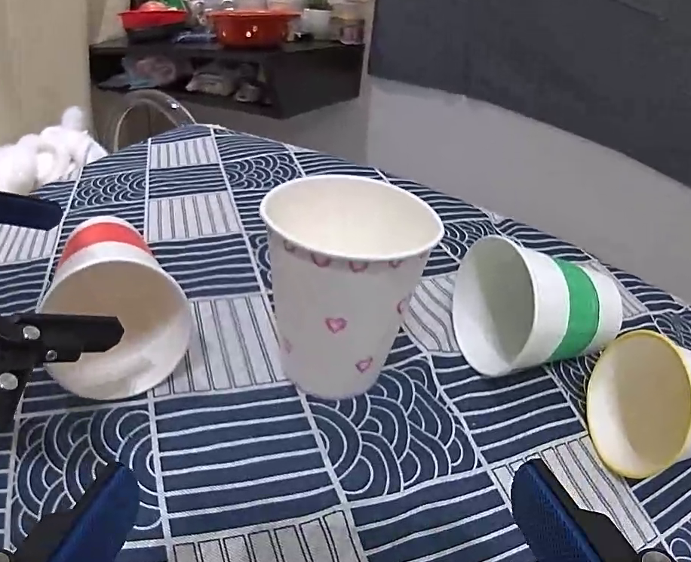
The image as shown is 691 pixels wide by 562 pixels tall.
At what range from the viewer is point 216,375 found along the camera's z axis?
0.223 metres

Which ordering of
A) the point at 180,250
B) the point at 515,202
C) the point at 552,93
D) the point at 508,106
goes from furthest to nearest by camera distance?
the point at 515,202 > the point at 508,106 > the point at 552,93 > the point at 180,250

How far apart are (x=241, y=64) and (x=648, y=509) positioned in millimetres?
975

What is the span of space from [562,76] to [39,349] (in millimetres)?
933

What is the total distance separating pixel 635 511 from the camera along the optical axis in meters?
0.180

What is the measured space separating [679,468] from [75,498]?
1.032ft

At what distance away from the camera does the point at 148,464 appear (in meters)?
0.175

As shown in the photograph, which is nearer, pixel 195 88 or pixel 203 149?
pixel 203 149

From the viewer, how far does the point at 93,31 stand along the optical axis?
0.959m

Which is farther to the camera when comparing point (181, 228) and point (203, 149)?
point (203, 149)

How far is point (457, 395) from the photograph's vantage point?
0.760 ft

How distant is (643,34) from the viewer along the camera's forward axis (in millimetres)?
643

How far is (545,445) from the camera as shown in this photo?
21.0 centimetres

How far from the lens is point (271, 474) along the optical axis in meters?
0.182

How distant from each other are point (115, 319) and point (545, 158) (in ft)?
2.969

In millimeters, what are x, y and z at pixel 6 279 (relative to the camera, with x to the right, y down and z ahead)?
(-236, -8, 262)

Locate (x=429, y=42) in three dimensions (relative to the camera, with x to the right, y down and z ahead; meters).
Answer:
(0.182, -0.510, 0.887)
